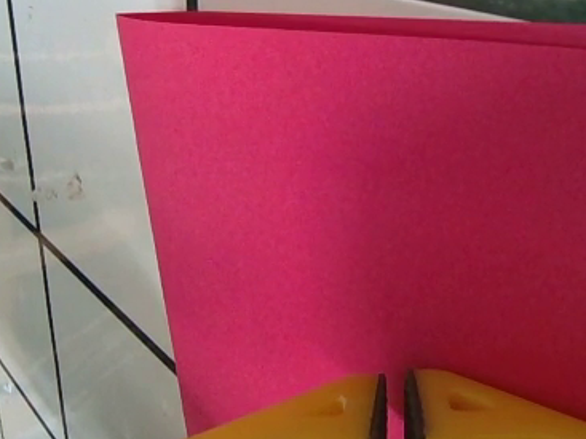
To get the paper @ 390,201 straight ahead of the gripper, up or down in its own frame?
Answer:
Up.
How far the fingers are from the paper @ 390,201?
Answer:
About 3.1 cm.
